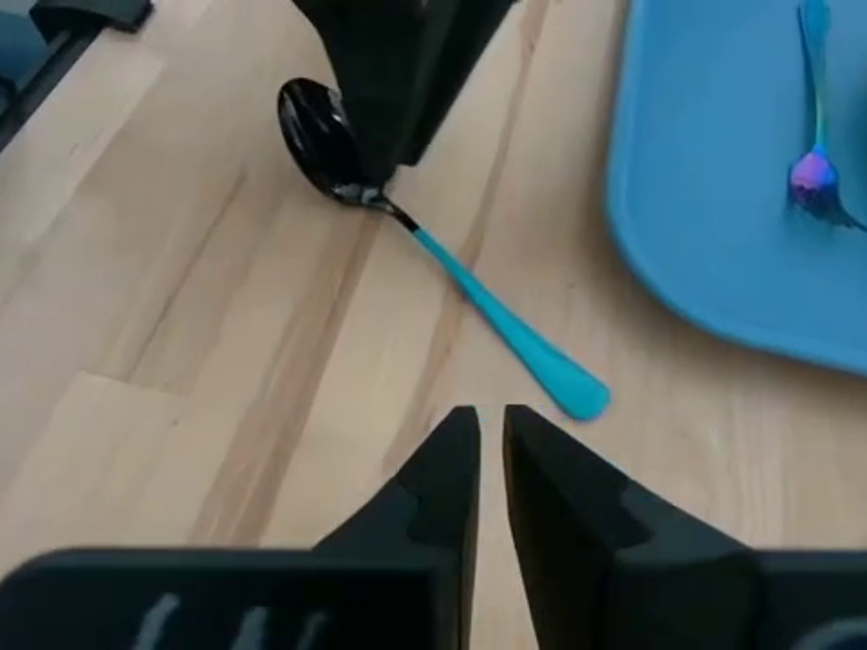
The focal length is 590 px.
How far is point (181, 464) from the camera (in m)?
0.21
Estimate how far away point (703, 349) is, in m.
0.24
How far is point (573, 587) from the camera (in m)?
0.07
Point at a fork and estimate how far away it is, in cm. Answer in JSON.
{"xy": [815, 192], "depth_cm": 28.6}
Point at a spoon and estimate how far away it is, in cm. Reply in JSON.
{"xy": [313, 123], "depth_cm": 25.2}
